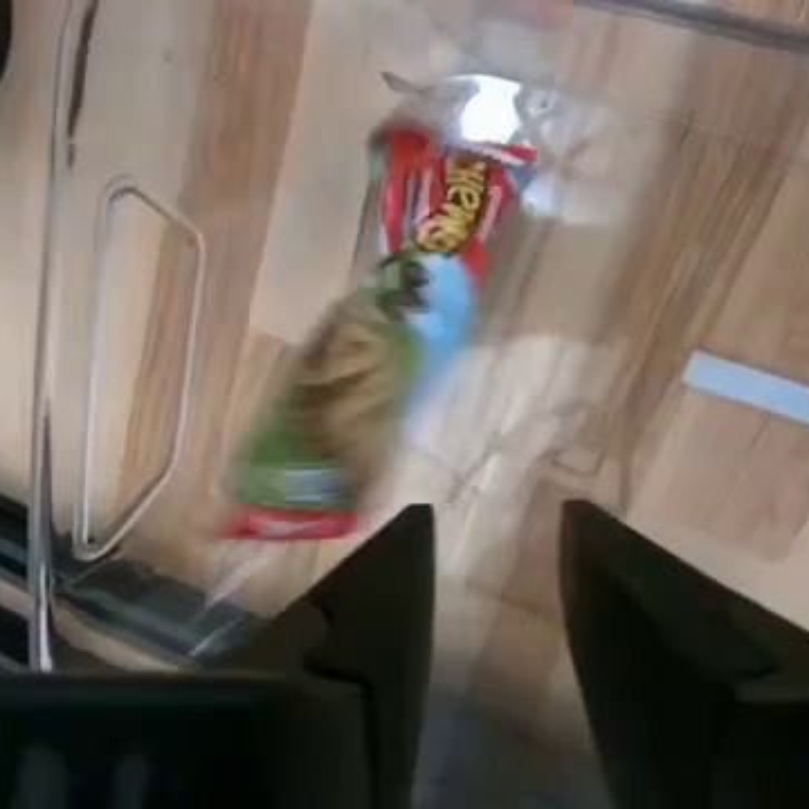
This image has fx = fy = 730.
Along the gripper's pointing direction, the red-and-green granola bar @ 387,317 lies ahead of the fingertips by 11.3 centimeters.
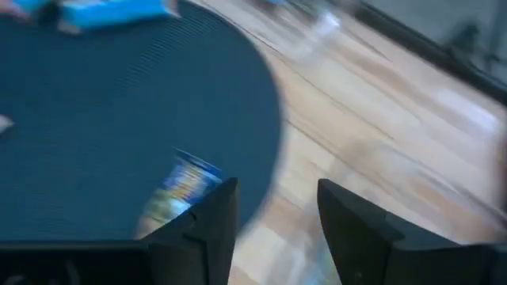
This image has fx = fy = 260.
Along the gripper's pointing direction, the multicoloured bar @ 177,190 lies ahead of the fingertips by 11.3 centimeters.
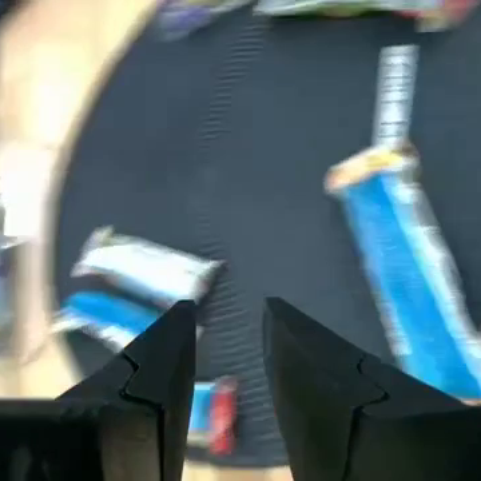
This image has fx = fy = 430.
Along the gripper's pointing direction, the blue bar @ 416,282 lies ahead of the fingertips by 7.7 centimeters.
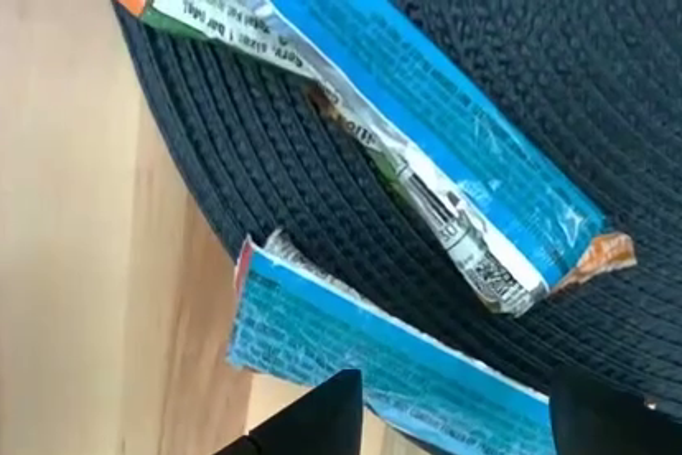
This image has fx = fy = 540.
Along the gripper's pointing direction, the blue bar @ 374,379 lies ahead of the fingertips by 2.9 centimeters.
